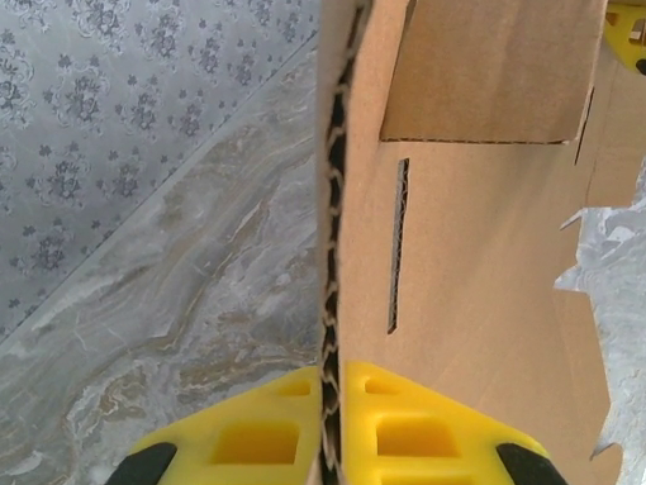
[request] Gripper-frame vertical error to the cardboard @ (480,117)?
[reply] 4.2cm up
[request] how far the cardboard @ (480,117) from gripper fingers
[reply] 6.6cm
